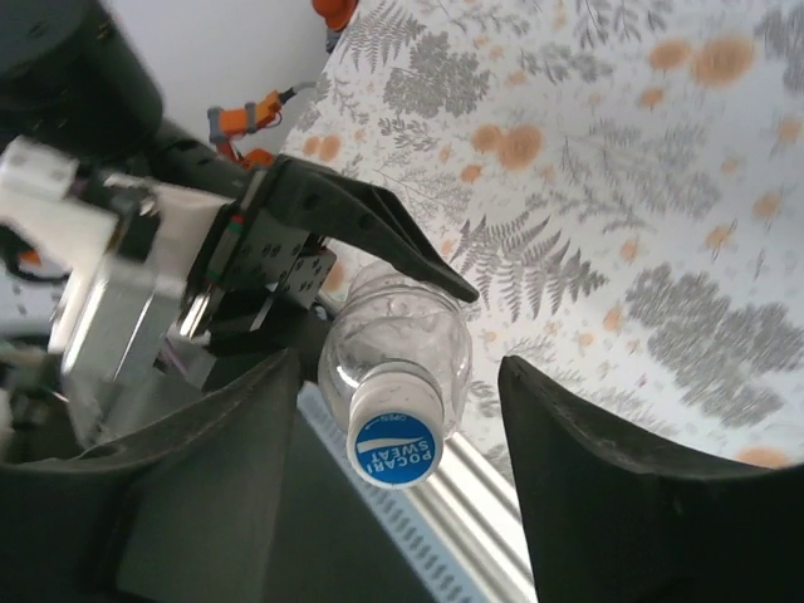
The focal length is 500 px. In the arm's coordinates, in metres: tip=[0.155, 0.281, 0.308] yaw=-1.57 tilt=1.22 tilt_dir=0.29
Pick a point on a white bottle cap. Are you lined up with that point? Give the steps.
White bottle cap: pixel (395, 436)
Spot straight below the gripper: (644, 402)
Gap right in the picture ≈ -0.002 m
Gap up in the picture ≈ -0.022 m
Picture right, in the arm's axes = (cos(yaw), sin(yaw)) = (cos(-1.57), sin(-1.57)) = (0.001, -1.000)
Picture up, in the arm's axes = (-sin(yaw), cos(yaw)) = (1.000, 0.001)
Move = gap right × picture right + gap up × picture up = -0.002 × (0.001, -1.000) + (-0.022) × (1.000, 0.001) = (-0.022, 0.002) m
Goal = tip + move = (0.155, 0.281) + (-0.022, 0.002) = (0.133, 0.283) m
Length of the move = √((-0.022)² + 0.002²) = 0.022 m
Lined up (within 0.02 m)? 0.022 ≥ 0.02, so no
